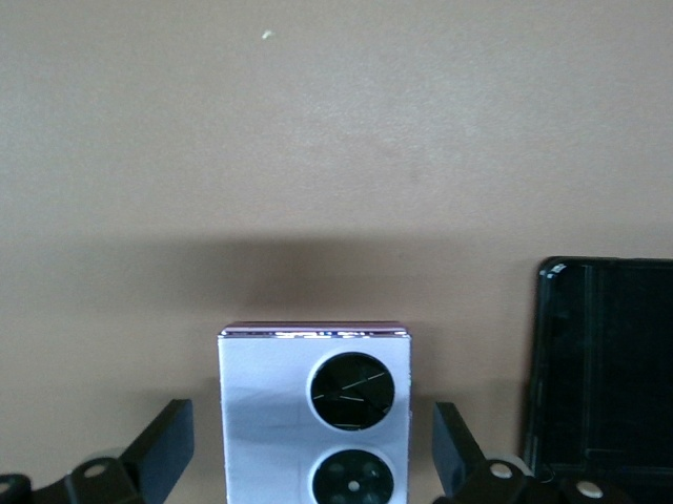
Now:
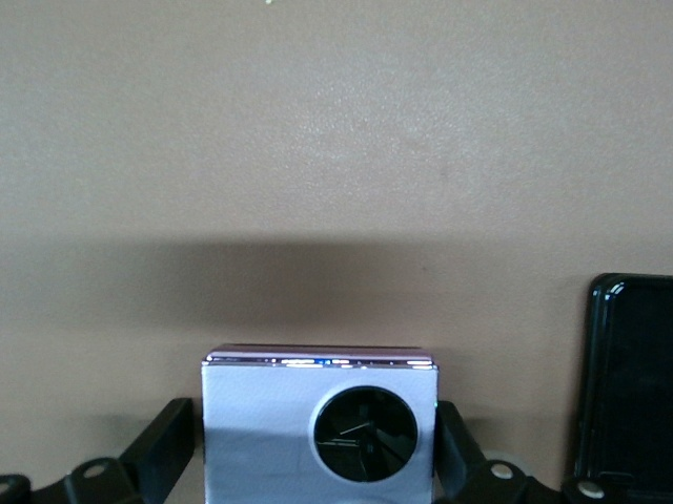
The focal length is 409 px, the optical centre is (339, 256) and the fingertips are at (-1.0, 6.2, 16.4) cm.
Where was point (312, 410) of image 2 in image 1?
[308, 373]
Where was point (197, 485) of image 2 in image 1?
[217, 435]
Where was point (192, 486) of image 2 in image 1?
[213, 436]
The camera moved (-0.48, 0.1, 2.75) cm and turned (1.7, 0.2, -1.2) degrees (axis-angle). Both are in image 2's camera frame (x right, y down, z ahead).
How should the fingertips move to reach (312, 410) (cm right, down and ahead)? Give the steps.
In image 1: (308, 373)
Lens distortion: small
Corrected for the turn = (308, 373) rotated by (-1.7, -0.2, 1.2) degrees = (304, 386)
Shift in y = 386 - 410 = -24 px
Pixels from centre = 386 - 256 = 130 px
Depth = (focal length * move down - pixels from centre * move ahead) / shift = (409 * 0.1 - 130 * 2.75) / (-24) = (40.9 - 357.5) / (-24) = -316.6 / (-24) = 13.2 cm
Right of the camera = (x - centre x) * depth / focal length = (312 - 339) * 13.2 / 409 = -0.9 cm
Down from the camera = (y - centre y) * depth / focal length = (410 - 256) * 13.2 / 409 = 5.0 cm
Offset = (right, down, depth) - fingertips = (-0.9, 5.0, 13.2) - (-1.0, 6.2, 16.4) = (0.1, -1.2, -3.2) cm
Between the fingers? maybe
